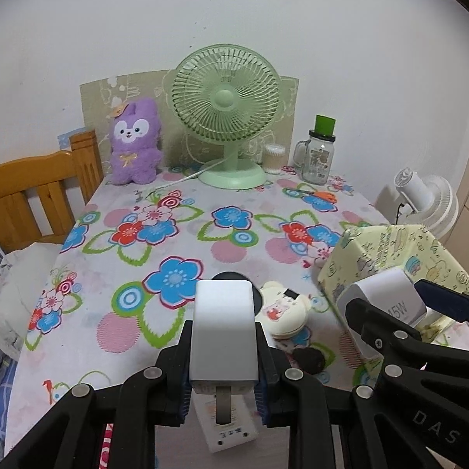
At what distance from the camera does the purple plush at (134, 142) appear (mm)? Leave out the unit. 481
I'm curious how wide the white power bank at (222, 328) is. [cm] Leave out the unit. 2.5
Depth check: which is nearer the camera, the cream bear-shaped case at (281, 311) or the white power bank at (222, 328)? white power bank
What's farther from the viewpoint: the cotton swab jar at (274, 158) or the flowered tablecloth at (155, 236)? cotton swab jar
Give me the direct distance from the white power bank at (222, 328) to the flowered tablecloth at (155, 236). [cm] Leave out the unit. 32.7
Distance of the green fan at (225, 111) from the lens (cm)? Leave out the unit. 36.9
